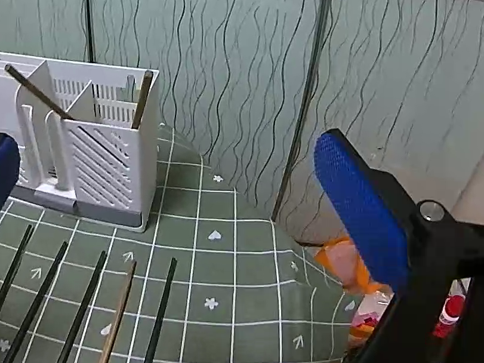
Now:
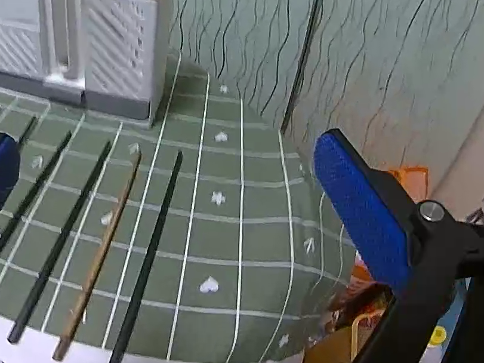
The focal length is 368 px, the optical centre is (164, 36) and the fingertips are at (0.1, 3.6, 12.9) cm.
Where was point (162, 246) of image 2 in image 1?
[158, 353]
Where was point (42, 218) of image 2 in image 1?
[45, 331]
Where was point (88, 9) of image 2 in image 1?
[70, 135]
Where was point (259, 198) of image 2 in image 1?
[251, 300]
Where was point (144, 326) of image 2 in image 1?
out of view
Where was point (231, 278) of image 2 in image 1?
out of view
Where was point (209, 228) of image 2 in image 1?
[202, 333]
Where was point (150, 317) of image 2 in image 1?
out of view
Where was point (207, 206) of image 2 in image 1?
[200, 313]
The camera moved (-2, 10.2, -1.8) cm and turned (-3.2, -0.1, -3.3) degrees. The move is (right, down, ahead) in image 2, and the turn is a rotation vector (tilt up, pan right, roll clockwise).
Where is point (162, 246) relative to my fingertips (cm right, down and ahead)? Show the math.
Same point in image 1: (158, 353)
Lens distortion: too large to triangulate
Depth ≈ 28.6 cm
Right of the camera ≈ -0.2 cm
Down from the camera ≈ 18.5 cm
Offset = (right, down, depth) − fingertips = (-0.2, 18.5, 28.6) − (0.1, 3.6, 12.9) = (-0.3, 14.9, 15.7) cm
Is that point where the fingertips would close? no
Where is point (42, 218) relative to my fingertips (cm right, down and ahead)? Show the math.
Same point in image 1: (45, 331)
Lens distortion: too large to triangulate
Depth ≈ 29.7 cm
Right of the camera ≈ -11.4 cm
Down from the camera ≈ 16.9 cm
Offset = (right, down, depth) − fingertips = (-11.4, 16.9, 29.7) − (0.1, 3.6, 12.9) = (-11.5, 13.3, 16.8) cm
Is that point where the fingertips would close? no
